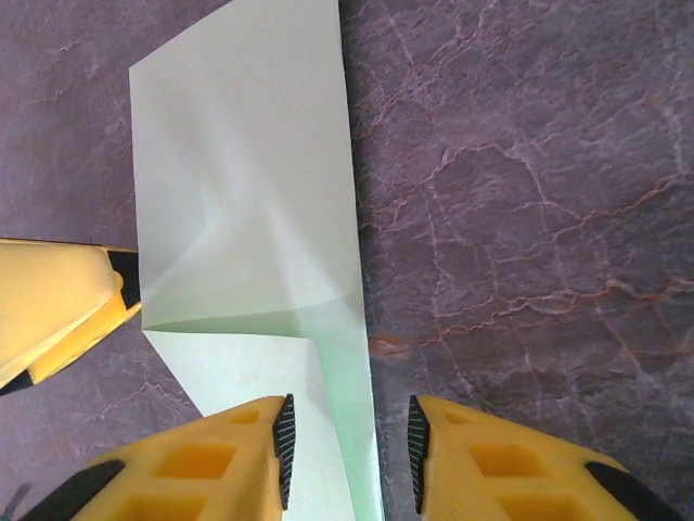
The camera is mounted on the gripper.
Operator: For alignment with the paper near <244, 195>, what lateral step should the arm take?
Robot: left by 0.034 meters
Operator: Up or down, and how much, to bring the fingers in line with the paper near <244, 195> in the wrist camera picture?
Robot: up by 0.032 meters
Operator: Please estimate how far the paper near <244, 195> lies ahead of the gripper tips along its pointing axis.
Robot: approx. 0.059 meters
